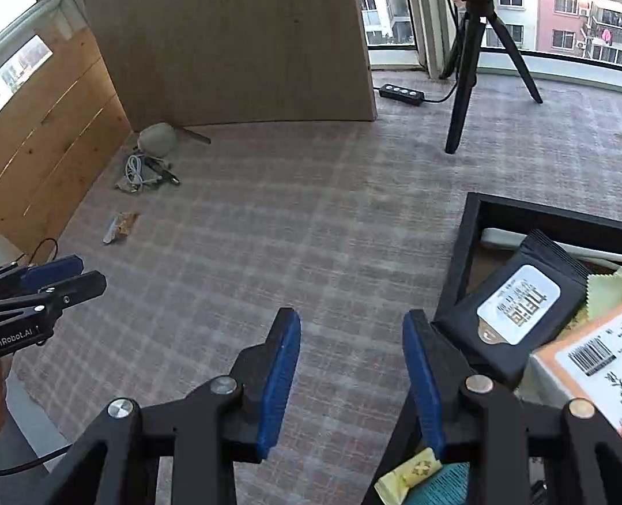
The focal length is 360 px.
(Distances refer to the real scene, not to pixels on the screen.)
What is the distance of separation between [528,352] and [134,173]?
1.979ft

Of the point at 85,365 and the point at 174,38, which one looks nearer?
the point at 85,365

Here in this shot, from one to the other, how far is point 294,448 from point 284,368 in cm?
22.4

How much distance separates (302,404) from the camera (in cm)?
29.1

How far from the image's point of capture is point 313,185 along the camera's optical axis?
0.418 m

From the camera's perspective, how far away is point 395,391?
27.1 centimetres

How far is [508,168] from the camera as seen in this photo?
1.117 feet

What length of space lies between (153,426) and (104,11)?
28.27 inches

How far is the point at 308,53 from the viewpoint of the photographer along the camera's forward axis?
0.406 m

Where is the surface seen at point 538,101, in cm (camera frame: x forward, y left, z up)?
(37.3, -30.3, 20.1)

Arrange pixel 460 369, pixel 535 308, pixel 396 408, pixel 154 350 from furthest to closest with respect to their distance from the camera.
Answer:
pixel 154 350
pixel 396 408
pixel 535 308
pixel 460 369

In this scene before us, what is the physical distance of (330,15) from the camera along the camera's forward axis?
1.161 feet

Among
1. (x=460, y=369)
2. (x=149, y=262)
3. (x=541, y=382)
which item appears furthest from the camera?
(x=149, y=262)

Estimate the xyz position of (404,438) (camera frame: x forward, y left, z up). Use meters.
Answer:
(0.208, -0.059, -0.126)

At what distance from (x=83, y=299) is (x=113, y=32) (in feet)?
1.835

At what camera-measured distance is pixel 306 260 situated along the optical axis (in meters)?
0.366

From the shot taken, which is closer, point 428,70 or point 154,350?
point 154,350

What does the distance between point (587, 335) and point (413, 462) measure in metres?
0.134

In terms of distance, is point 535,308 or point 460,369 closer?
point 460,369

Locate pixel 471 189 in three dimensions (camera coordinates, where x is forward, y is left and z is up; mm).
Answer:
(344, -170, 66)

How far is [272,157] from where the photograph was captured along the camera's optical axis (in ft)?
1.548

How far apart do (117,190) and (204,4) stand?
0.357 meters

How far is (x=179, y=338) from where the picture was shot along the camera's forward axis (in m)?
0.367
